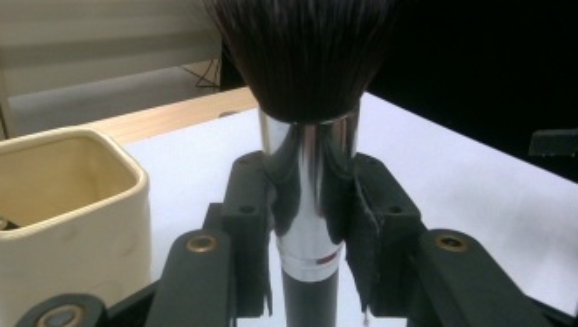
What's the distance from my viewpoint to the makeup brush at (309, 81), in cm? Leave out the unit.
7.1
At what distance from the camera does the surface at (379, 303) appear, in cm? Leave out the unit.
8.3
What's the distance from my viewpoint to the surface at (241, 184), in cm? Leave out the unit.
8.8
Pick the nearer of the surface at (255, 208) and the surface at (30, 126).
surface at (255, 208)
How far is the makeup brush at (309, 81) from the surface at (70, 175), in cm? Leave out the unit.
22.1
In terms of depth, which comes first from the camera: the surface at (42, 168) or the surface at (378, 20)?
surface at (378, 20)
